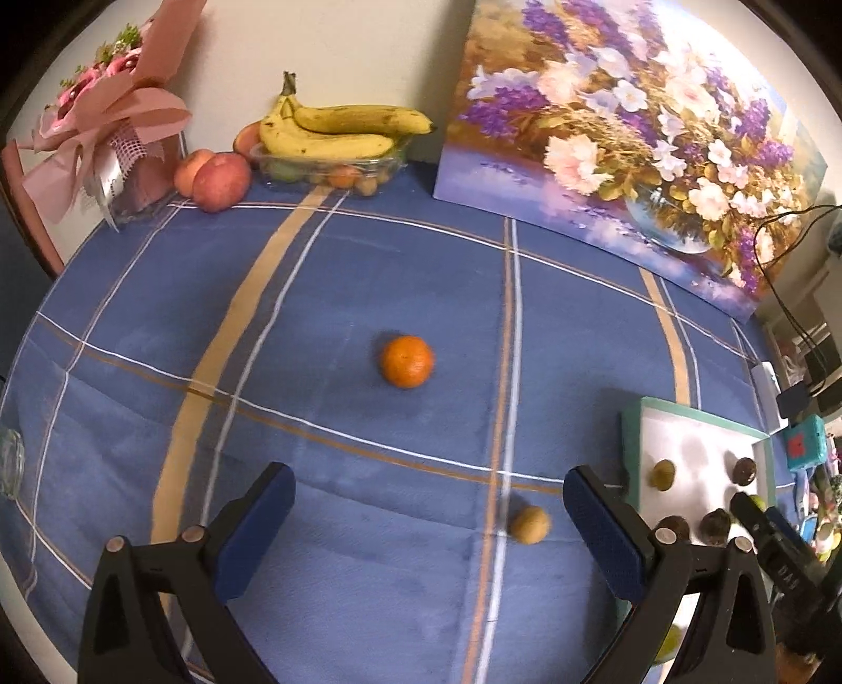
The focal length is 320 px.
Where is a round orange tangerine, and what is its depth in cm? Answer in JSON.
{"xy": [407, 361], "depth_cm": 21.3}
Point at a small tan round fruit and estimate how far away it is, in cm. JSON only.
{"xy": [529, 524], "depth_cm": 17.8}
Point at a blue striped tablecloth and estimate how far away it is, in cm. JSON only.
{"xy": [342, 293], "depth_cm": 25.8}
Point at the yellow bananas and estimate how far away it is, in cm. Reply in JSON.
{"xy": [336, 129], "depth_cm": 28.9}
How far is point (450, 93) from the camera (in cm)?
29.7
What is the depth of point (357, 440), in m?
0.207
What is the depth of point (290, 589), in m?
0.154
